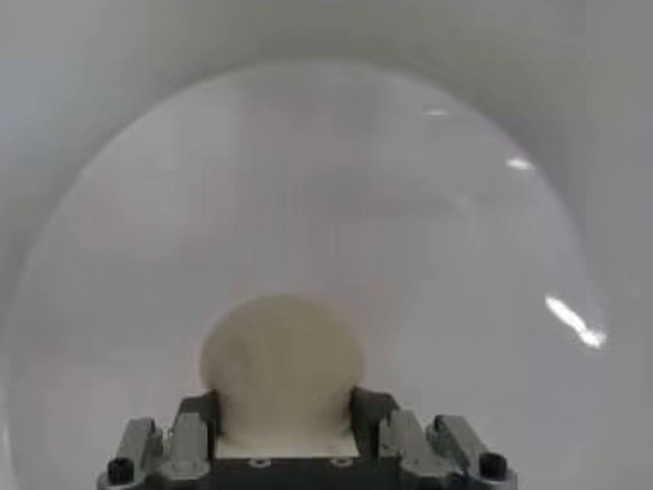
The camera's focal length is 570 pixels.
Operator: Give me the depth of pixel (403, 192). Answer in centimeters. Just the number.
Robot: 31.3
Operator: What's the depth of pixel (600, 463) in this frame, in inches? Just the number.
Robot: 13.9
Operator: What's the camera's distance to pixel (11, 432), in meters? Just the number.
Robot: 0.242
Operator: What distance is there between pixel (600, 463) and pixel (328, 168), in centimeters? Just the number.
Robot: 24.4
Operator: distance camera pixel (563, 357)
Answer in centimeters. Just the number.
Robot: 34.1
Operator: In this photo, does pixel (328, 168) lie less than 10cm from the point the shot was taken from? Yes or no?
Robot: No
